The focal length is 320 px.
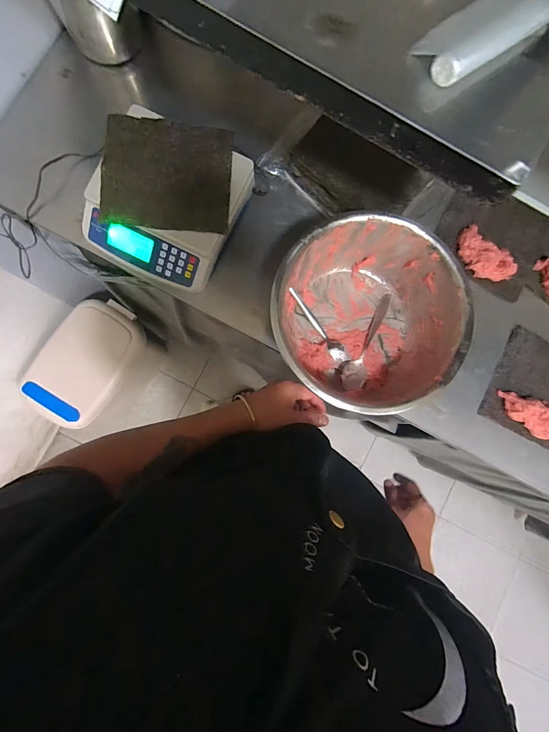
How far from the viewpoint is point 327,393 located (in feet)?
1.482

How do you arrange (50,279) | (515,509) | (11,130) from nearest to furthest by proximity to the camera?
(11,130), (50,279), (515,509)

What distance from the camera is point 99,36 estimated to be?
0.547 m

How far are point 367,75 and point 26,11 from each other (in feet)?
1.957

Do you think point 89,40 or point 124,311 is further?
point 124,311

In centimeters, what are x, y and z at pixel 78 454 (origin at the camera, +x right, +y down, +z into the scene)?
(-22.3, 10.0, 36.6)

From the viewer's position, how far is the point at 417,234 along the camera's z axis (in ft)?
1.567

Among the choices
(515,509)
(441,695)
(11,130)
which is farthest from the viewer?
(515,509)

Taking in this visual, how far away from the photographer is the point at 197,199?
506 mm

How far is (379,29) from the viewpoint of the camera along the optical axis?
30.6cm

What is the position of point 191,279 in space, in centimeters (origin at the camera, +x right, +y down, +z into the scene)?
(-13.8, -14.4, 53.6)

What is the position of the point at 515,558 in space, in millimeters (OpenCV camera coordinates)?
(1024, 818, 1369)

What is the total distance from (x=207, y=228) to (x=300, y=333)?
23.0 centimetres

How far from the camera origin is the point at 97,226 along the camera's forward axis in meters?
0.523

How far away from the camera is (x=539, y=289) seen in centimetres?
59.9

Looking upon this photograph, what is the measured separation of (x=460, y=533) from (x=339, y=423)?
2.287ft

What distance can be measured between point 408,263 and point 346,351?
0.569 ft

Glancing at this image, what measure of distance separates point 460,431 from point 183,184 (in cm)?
63.5

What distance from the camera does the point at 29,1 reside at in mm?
510

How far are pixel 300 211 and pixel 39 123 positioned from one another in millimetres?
506

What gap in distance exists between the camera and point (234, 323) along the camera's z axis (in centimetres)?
55.4

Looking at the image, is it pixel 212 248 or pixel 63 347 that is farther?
pixel 63 347

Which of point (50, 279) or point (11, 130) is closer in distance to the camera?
point (11, 130)
